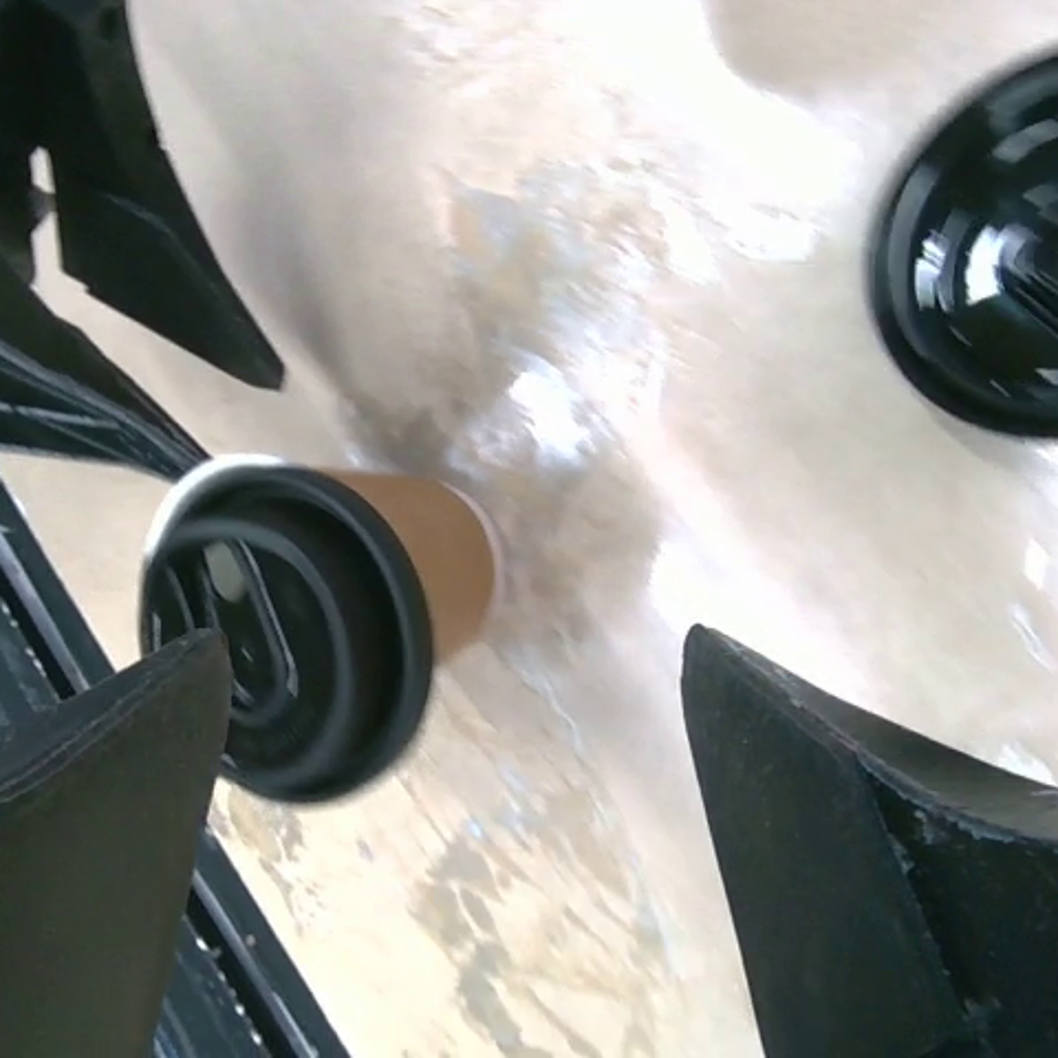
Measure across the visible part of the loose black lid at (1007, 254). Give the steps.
Actual size ≈ 8.2 cm
Endpoints: (1007, 71), (1007, 433)
Size in pixels = 433 − 71 = 362 px
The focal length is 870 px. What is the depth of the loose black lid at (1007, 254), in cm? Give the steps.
Depth = focal length × actual size ÷ size in pixels = 870 × 8.2 ÷ 362 = 19.7 cm
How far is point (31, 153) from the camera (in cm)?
22.5
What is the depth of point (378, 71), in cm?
29.9
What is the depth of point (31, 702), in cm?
43.6
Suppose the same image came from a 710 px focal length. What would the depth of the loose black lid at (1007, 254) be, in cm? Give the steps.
Depth = focal length × actual size ÷ size in pixels = 710 × 8.2 ÷ 362 = 16.1 cm
